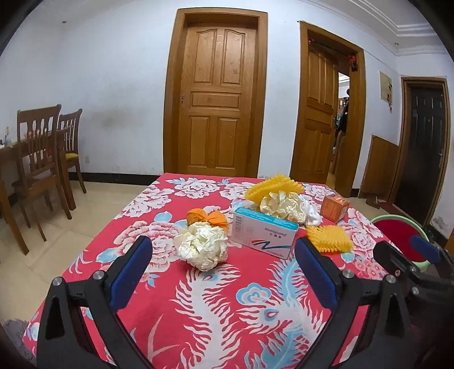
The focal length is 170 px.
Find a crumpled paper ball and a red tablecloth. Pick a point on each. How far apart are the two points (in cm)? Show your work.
Crumpled paper ball: pixel (202, 245), depth ≈ 17.7 cm
Red tablecloth: pixel (227, 312), depth ≈ 13.7 cm
Offset in the image plane ≈ 6.4 cm
Depth offset = 17.7 − 13.7 = 4.0 cm
Total distance = √(offset in the image plane² + depth offset²) = √(6.4² + 4.0²) = 7.5 cm
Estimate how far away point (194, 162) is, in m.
1.923
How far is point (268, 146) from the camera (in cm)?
165.2
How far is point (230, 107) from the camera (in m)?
1.705
